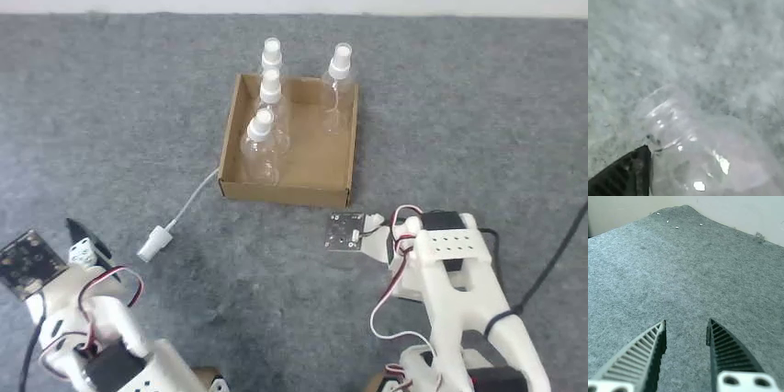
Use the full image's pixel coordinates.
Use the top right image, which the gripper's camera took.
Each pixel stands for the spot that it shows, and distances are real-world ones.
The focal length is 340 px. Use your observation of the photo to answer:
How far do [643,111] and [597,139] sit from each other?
0.022 m

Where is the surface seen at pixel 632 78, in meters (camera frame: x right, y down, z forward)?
(-0.019, -0.007, 0.121)

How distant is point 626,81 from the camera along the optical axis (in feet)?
0.399

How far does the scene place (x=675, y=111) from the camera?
0.414 feet

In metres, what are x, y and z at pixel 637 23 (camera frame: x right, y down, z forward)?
(-0.016, -0.025, 0.113)

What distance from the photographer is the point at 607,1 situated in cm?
11.0

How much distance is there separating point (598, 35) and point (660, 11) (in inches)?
0.89

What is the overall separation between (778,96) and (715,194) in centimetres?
4.4

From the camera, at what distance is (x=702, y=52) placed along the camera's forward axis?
0.117 metres

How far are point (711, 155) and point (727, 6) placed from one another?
0.053 metres

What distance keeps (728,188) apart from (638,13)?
72 mm

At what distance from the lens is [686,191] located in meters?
0.129

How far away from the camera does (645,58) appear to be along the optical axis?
11.8 centimetres

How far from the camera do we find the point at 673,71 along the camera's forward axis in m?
0.120

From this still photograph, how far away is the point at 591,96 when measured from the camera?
12.4 cm

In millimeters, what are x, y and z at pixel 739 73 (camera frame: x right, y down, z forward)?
(19, -9, 120)

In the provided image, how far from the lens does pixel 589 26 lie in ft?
0.373
